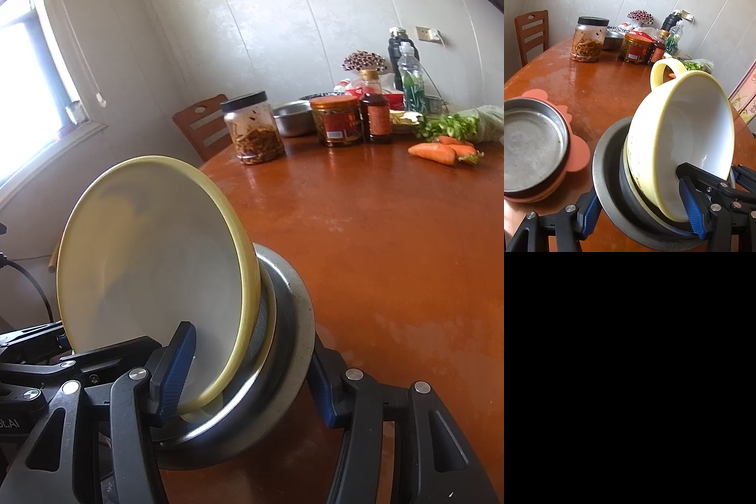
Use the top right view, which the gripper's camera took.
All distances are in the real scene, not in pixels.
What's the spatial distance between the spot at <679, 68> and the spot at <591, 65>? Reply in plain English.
Best guess: 0.359 m.
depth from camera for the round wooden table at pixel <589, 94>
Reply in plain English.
Depth: 0.285 m.
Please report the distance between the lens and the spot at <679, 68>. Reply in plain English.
Approximately 0.086 m.
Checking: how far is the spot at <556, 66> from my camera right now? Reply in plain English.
0.338 m.
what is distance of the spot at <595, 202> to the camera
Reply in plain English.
The spot at <595, 202> sits about 0.083 m away.
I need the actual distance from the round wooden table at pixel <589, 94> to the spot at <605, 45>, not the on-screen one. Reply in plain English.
It comes to 0.324 m.
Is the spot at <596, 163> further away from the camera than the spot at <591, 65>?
No.
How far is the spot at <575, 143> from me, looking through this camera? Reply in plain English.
The spot at <575, 143> sits about 0.160 m away.
